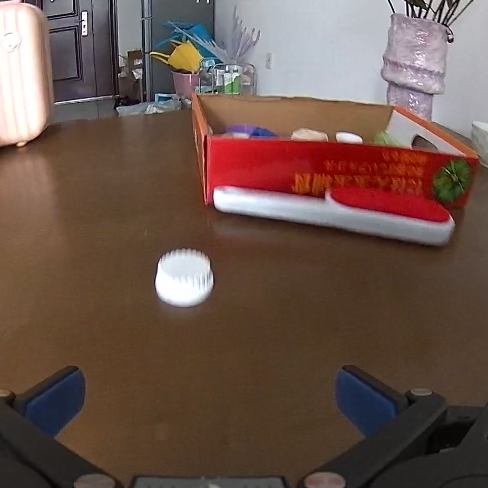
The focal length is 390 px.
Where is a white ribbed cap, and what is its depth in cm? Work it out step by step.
Position in the image: (184, 279)
Endpoints: (155, 277), (214, 277)
Apparent size = 214 - 155 = 59 px
True size ≈ 4.1 cm
Distance = focal length × true size / apparent size = 390 × 4.1 / 59 = 27.1 cm
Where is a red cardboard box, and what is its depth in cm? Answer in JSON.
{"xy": [329, 168], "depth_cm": 36.6}
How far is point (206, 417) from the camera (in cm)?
19.4
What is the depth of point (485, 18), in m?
0.570
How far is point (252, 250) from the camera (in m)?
0.318
